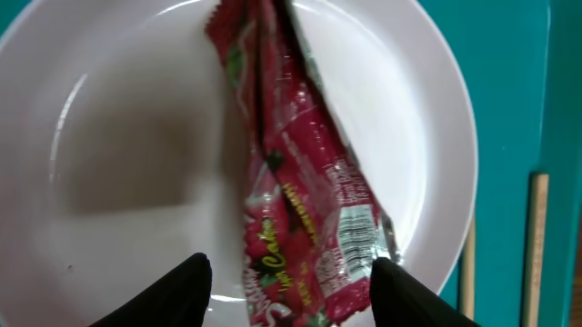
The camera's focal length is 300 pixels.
Operator: How far should I advance the hand so its fingertips are level with the red wrapper?
Robot: 0.6 cm
Operator: Are the gripper and the red wrapper aligned to within 2.7 cm?
Robot: yes
Operator: Fingertips to the teal tray at [512, 36], what's the distance?
Robot: 16.2 cm
Operator: I want to touch the round white plate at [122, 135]. How should I move, in my own frame?
Robot: 6.1 cm left, 3.4 cm up, 3.0 cm forward
